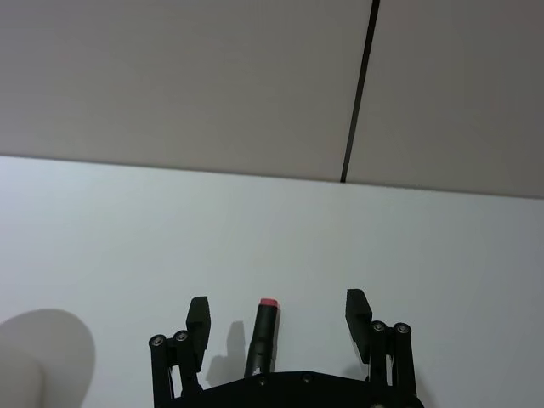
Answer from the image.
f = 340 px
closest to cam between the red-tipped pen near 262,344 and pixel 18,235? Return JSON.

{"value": "red-tipped pen near 262,344"}

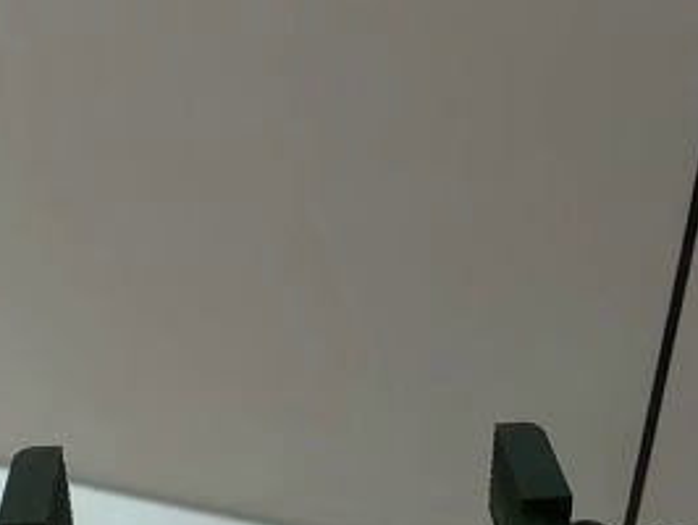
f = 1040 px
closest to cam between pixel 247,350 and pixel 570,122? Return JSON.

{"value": "pixel 570,122"}

